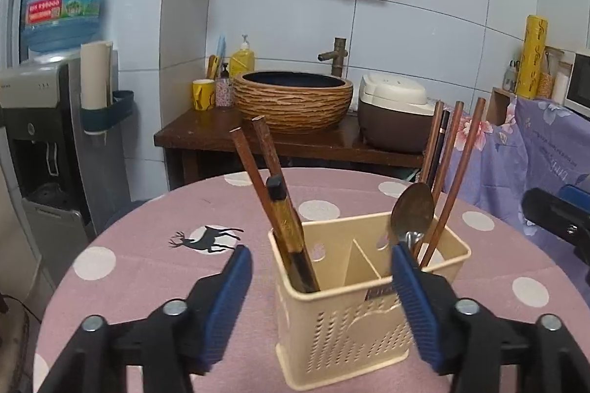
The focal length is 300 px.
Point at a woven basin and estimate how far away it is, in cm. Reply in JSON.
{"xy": [294, 97], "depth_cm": 79.2}
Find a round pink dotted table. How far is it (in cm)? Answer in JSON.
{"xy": [149, 264], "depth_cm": 34.9}
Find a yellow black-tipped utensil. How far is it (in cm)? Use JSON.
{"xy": [284, 215], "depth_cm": 13.2}
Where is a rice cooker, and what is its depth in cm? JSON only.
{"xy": [395, 112], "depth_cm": 75.3}
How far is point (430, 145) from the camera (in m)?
0.26
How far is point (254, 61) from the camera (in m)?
1.15
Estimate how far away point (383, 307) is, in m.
0.20
